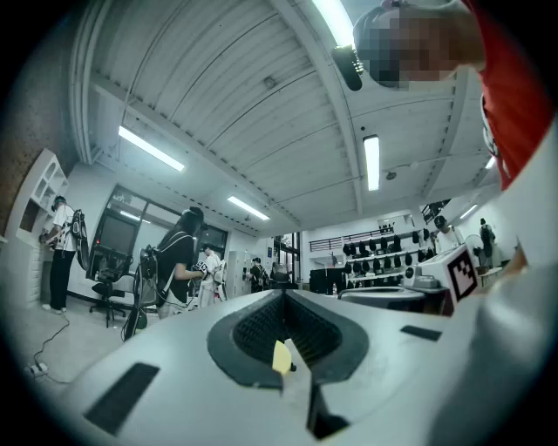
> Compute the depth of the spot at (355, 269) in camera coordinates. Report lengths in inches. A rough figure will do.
The spot at (355, 269) appears at a camera distance of 103 inches.
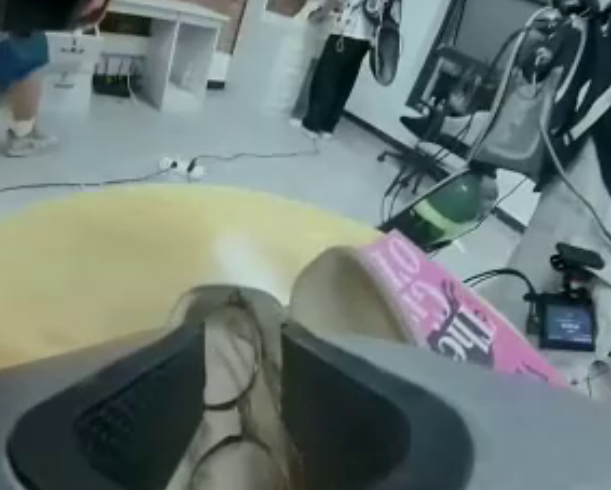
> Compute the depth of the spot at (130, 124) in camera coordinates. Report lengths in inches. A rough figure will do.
The spot at (130, 124) appears at a camera distance of 68 inches.
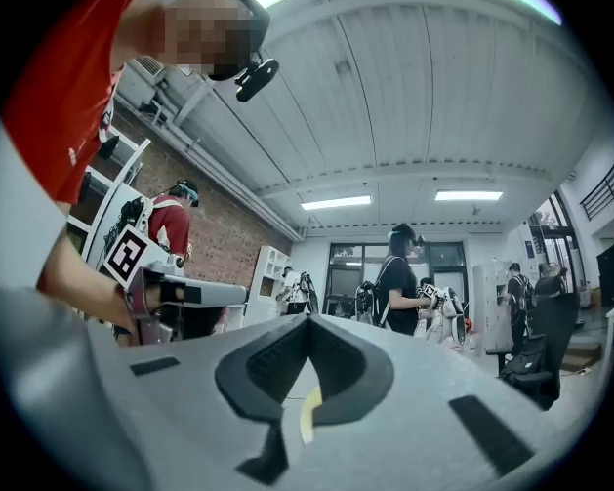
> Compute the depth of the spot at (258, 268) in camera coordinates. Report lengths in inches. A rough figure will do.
The spot at (258, 268) appears at a camera distance of 125 inches.
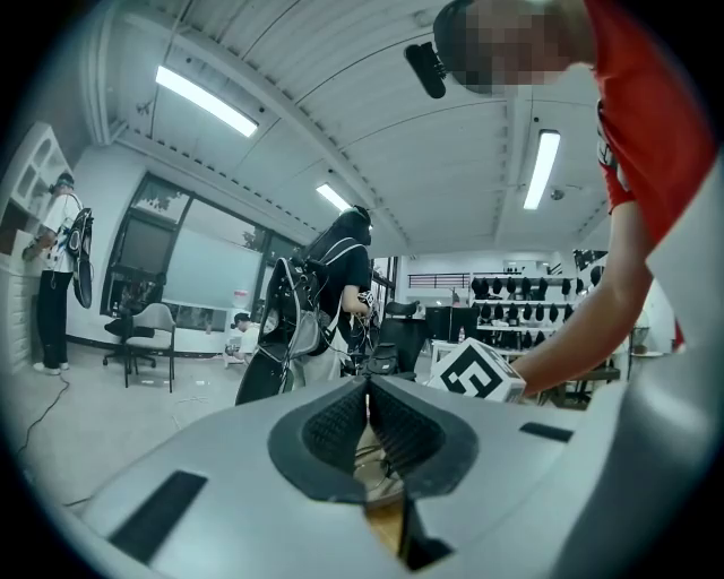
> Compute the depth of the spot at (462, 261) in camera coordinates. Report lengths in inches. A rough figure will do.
The spot at (462, 261) appears at a camera distance of 248 inches.
